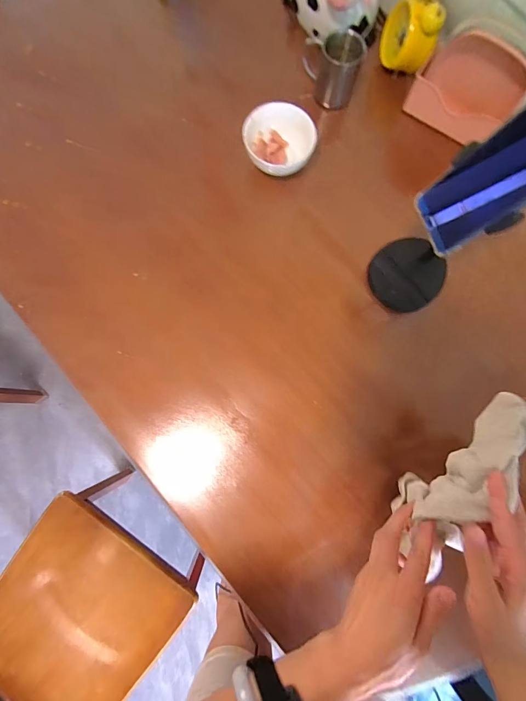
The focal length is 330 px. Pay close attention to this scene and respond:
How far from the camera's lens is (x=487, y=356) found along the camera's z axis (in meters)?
0.526

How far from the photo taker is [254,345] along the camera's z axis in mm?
513

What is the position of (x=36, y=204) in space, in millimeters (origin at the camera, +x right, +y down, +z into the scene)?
(-376, -243, 551)

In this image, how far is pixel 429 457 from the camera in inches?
19.86

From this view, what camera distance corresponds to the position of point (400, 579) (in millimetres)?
325

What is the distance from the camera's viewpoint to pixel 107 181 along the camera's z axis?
572 mm

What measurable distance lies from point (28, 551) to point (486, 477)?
90.1 cm

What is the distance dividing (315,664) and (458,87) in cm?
76.9

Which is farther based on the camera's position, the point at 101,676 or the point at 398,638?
the point at 101,676

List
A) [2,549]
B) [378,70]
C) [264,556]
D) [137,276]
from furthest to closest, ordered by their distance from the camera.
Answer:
[2,549], [378,70], [137,276], [264,556]

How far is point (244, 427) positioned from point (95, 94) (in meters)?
0.643

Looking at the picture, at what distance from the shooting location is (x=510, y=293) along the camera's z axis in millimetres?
536

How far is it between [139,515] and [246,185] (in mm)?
1090

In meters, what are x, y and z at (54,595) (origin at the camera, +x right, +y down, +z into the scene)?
(-0.461, 0.541, 0.734)

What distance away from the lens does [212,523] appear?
46.4 cm

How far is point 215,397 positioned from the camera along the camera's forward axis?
503 mm

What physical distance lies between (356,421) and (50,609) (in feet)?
2.600

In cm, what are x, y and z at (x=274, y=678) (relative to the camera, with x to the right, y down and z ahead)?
(1.1, 29.6, 30.0)

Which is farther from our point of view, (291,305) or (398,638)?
(291,305)

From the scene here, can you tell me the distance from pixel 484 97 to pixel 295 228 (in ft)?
1.107

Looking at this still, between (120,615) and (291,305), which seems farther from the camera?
(120,615)

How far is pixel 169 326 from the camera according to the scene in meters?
0.519

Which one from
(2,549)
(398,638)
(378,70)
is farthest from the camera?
(2,549)
